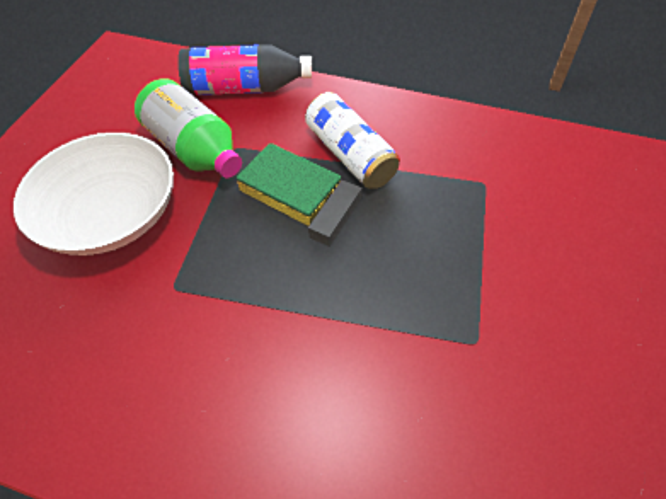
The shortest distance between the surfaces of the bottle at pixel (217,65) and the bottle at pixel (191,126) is 17 mm.
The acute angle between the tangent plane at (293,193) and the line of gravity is 89 degrees.
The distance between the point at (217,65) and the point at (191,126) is 133 mm.
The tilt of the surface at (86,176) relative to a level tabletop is 37 degrees.
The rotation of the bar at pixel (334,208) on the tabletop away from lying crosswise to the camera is 61 degrees.
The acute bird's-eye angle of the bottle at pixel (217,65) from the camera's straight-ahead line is 89 degrees.
